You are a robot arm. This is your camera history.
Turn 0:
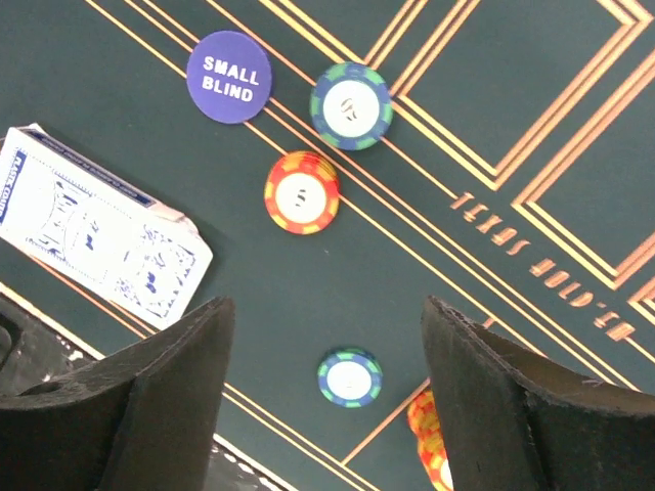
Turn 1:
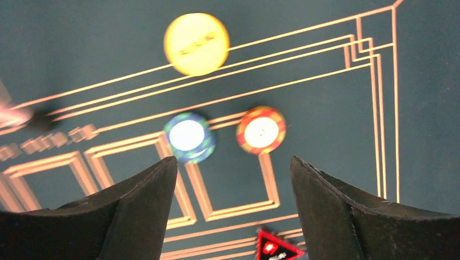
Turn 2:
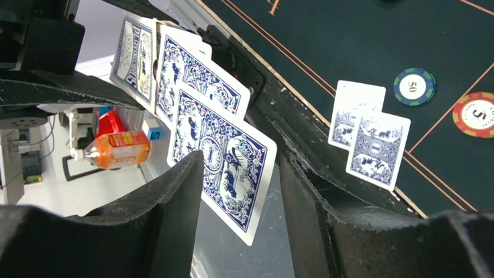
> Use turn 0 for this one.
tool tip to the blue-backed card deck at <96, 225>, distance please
6.9 inches
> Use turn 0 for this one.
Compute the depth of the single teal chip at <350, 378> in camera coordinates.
11.1 inches
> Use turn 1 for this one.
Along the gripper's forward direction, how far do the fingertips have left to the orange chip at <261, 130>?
2.4 inches
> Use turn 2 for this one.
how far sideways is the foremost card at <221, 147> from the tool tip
0.4 inches to the left
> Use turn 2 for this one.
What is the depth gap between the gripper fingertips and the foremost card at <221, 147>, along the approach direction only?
0.6 inches
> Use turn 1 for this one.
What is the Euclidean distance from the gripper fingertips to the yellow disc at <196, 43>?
4.5 inches
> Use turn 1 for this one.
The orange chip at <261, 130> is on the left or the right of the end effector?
right
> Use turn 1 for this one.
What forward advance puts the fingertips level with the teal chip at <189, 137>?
2.4 inches
